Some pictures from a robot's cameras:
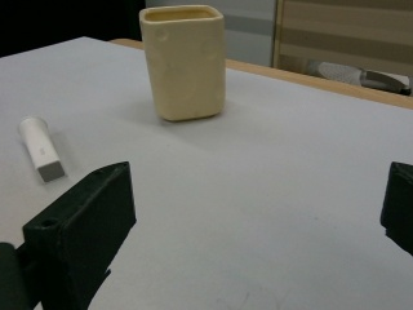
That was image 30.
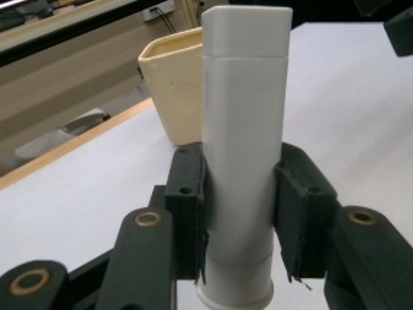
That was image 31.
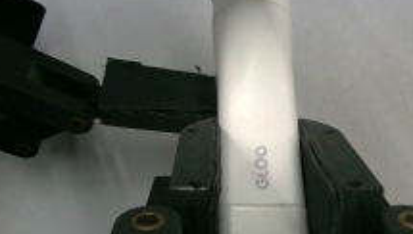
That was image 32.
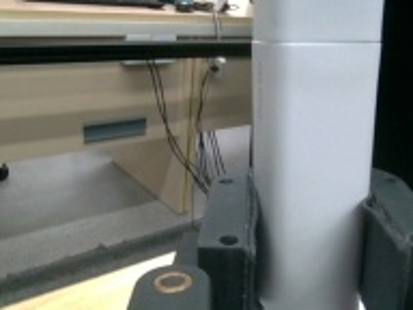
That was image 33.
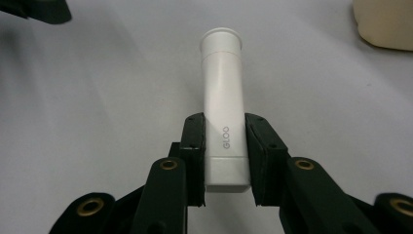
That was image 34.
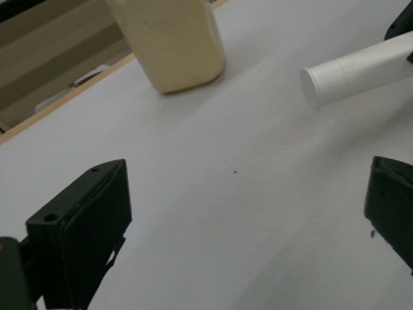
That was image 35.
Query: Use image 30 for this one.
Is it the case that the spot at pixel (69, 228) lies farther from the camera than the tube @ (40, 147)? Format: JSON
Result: {"estimate": false}
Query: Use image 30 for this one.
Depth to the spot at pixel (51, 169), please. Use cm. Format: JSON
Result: {"estimate_cm": 25.1}
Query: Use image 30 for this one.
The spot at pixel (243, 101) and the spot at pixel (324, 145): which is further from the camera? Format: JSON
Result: {"estimate": "spot at pixel (243, 101)"}
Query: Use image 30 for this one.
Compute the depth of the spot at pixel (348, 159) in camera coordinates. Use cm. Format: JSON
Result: {"estimate_cm": 25.6}
